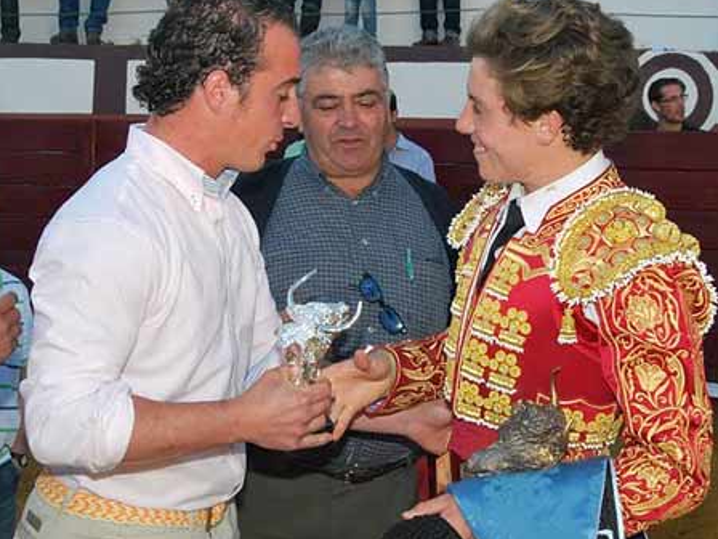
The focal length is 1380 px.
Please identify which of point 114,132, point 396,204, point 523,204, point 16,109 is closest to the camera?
point 523,204

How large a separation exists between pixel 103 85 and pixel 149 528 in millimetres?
7636

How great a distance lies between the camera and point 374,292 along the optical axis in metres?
3.07

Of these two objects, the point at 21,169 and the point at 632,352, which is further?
the point at 21,169

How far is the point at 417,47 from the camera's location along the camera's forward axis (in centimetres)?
890

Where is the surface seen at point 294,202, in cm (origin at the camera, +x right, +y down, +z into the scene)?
(-15, -15, 320)

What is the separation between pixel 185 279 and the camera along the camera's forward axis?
211 cm

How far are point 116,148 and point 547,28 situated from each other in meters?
6.07

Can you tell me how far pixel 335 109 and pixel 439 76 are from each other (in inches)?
221

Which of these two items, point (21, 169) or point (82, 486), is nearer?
point (82, 486)

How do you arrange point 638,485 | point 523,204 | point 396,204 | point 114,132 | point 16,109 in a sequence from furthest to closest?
point 16,109, point 114,132, point 396,204, point 523,204, point 638,485

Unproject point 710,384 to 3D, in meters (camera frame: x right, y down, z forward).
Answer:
(1.79, 0.58, 6.98)

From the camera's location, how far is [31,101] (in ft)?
31.8

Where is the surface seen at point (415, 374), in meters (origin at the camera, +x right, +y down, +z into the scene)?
(0.10, 0.19, 2.51)

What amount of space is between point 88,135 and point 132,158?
5.89m

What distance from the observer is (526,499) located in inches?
76.4

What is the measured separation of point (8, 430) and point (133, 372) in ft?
5.87

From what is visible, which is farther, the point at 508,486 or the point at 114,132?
the point at 114,132

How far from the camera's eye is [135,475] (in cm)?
215

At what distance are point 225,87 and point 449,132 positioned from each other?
17.4ft

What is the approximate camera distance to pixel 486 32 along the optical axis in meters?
2.14

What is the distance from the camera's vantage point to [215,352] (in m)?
2.21

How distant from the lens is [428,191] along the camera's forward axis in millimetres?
3320
